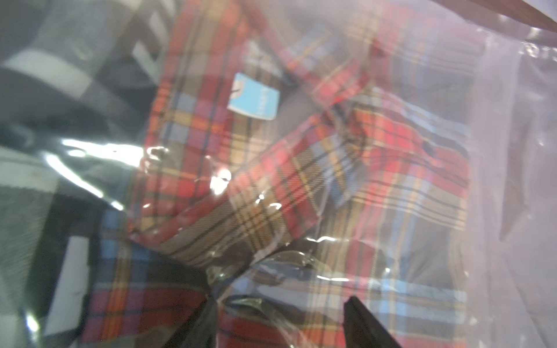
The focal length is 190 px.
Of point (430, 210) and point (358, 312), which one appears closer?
point (358, 312)

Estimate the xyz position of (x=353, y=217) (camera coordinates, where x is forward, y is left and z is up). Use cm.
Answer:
(13.6, -5.2, -2.2)

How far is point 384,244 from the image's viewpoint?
5.67 inches

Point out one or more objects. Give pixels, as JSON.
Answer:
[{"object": "tartan shirt", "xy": [301, 168]}]

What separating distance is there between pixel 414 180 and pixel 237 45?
0.14 meters

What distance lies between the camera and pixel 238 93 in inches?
3.81

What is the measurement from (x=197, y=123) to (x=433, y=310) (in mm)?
211

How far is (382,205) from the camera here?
139 millimetres

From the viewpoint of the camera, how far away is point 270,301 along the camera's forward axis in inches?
4.91

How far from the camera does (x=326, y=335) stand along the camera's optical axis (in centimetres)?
13.0

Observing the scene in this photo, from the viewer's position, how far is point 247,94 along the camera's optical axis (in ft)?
0.32

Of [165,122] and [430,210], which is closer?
[165,122]

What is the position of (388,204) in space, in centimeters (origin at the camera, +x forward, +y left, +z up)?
(13.9, -7.8, -1.4)

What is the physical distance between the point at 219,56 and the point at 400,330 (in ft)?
0.68

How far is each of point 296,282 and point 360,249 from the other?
2.01 inches

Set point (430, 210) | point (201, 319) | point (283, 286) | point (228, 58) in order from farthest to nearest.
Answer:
point (430, 210)
point (283, 286)
point (228, 58)
point (201, 319)

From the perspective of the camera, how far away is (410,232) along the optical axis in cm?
14.7

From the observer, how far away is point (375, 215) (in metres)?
0.14
